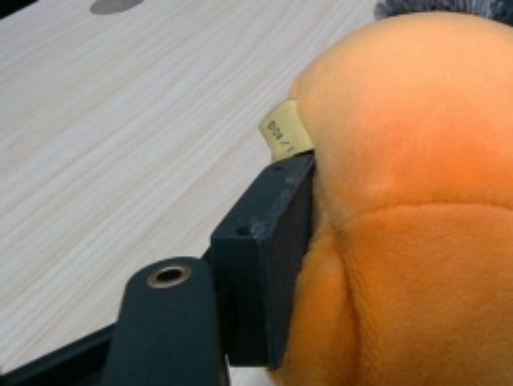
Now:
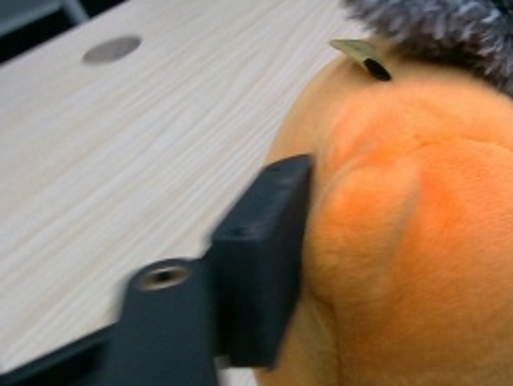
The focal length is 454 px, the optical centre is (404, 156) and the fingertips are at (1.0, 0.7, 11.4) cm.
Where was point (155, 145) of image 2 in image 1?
[172, 90]
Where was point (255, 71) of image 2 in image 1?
[268, 21]
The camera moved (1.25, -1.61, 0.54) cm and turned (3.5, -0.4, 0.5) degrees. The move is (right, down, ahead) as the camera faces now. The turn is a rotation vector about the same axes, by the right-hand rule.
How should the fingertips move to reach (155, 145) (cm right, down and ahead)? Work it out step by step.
In image 1: (172, 90)
Lens distortion: small
Corrected for the turn = (172, 90) rotated by (-3.5, 0.4, -0.5) degrees = (177, 120)
Disparity in y = 120 − 145 = -25 px
Pixels from centre = 120 − 156 = -36 px
Depth = (focal length × move down − pixels from centre × move ahead) ÷ disparity = (454 × (-1.61) − (-36) × 0.54) ÷ (-25) = (-730.94 − (-19.44)) ÷ (-25) = -711.5 ÷ (-25) = 28.5 cm
Right of the camera ≈ -15.8 cm
Down from the camera ≈ -0.8 cm
Offset = (right, down, depth) − fingertips = (-15.8, -0.8, 28.5) − (1.0, 0.7, 11.4) = (-16.8, -1.5, 17.1) cm
Between the fingers? no
